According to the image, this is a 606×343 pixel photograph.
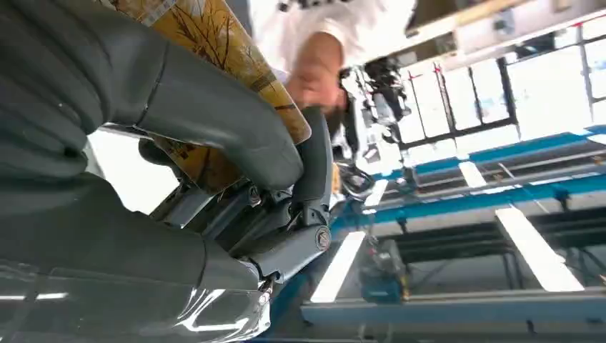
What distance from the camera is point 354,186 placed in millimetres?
2143

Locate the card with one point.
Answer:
(215,50)

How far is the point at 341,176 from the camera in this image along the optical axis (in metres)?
2.138

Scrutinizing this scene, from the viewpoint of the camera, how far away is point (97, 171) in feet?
9.761
